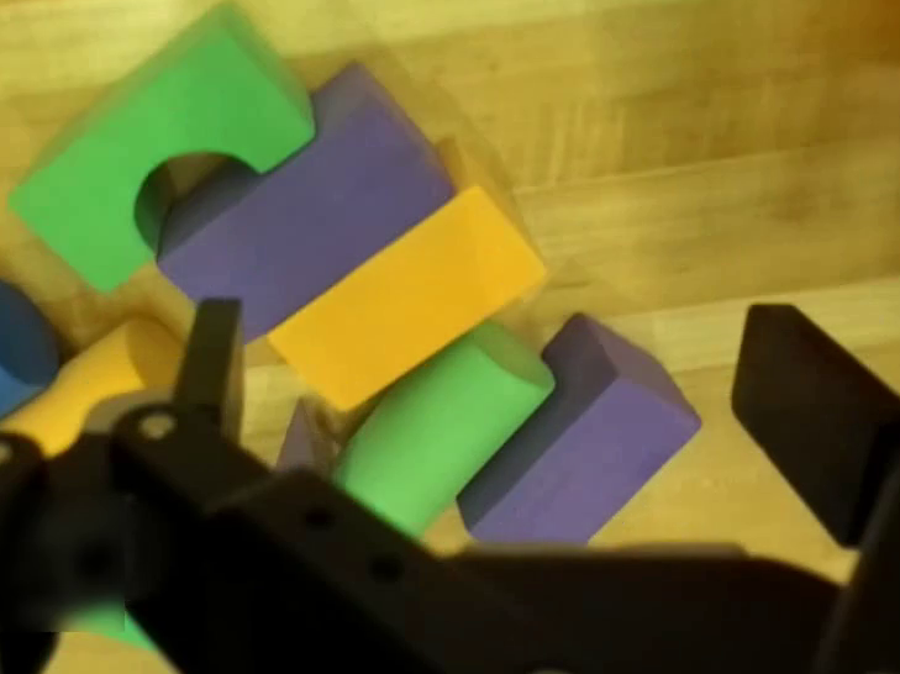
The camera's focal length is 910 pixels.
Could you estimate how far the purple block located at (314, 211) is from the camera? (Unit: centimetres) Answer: The camera is 23.6 centimetres from the purple block located at (314, 211).
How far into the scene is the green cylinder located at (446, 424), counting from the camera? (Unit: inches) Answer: It's about 10.3 inches away.
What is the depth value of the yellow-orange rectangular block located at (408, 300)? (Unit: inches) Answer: It's 9.7 inches away.
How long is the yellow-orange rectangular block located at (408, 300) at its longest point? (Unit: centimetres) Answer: It comes to about 7.3 centimetres.
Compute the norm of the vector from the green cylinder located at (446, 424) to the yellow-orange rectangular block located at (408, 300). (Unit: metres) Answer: I get 0.043 metres.
